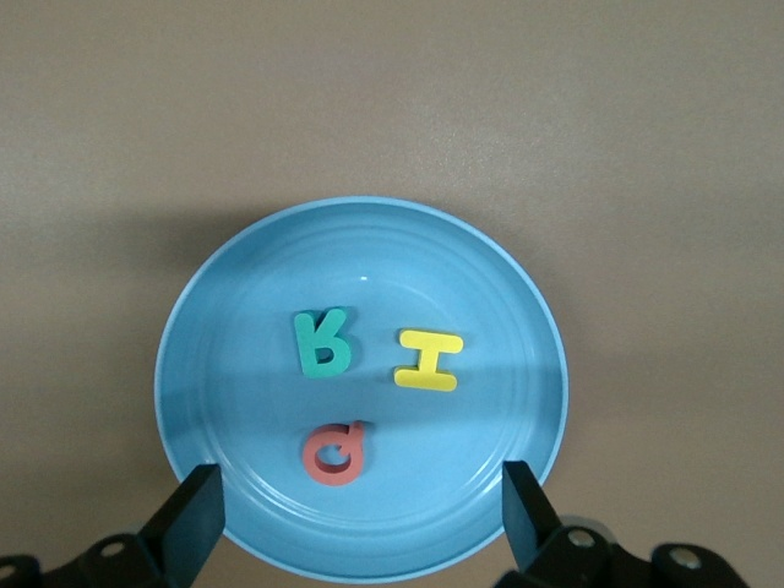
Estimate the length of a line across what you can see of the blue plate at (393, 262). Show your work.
Physical size ≈ 19.5 cm
Edges: (156, 390), (566, 390)
Size in the image = 566 − 156 = 410 px
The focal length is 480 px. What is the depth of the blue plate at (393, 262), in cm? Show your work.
Depth = focal length × physical size ÷ size in the image = 480 × 19.5 ÷ 410 = 22.8 cm
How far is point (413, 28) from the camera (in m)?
0.219
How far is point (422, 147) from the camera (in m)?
0.229
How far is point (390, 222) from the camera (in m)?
0.221
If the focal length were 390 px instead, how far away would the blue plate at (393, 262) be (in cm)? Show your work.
Depth = focal length × physical size ÷ size in the image = 390 × 19.5 ÷ 410 = 18.5 cm
